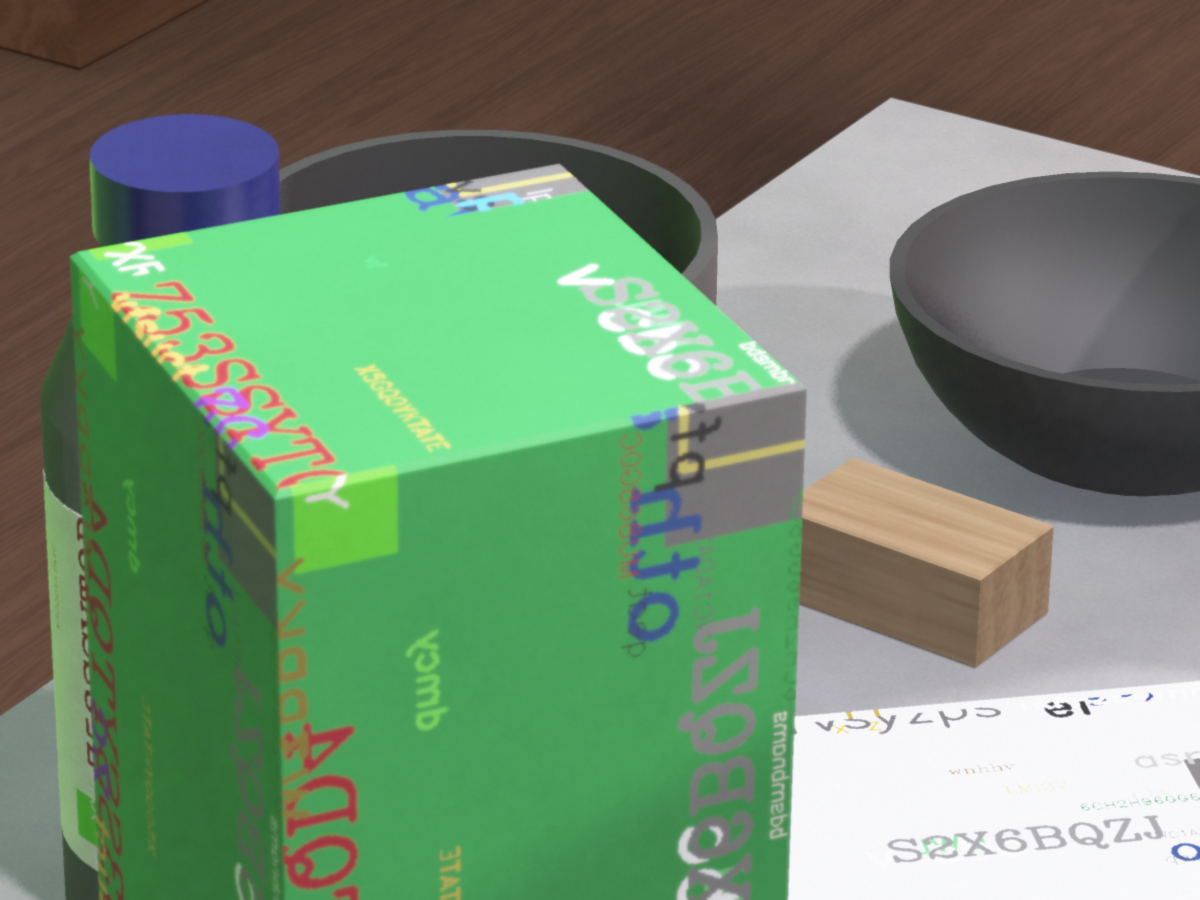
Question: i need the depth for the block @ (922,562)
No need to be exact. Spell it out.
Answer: thirty-five inches

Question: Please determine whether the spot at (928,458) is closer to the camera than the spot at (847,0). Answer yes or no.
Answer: yes

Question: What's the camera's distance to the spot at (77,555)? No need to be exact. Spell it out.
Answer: thirty inches

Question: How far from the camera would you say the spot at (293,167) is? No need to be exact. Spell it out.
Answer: thirty-five inches

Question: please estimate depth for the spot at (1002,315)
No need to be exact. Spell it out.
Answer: thirty-nine inches

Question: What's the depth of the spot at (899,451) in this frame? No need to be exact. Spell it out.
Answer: thirty-eight inches

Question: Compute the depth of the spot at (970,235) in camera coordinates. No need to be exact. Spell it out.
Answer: thirty-nine inches

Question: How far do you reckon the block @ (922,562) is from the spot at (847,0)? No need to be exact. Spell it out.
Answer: seventy-five inches

